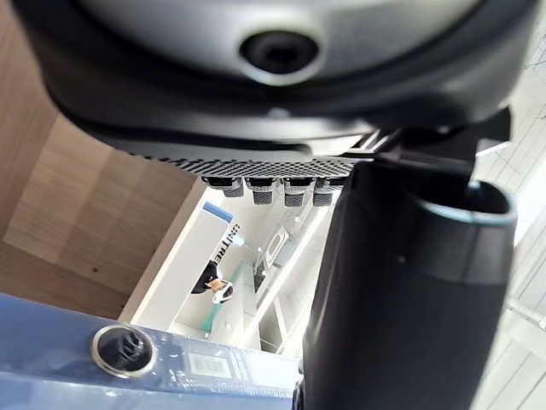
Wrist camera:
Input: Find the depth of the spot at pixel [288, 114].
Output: 0.05 metres.
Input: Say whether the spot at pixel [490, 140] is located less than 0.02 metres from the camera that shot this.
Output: Nope.
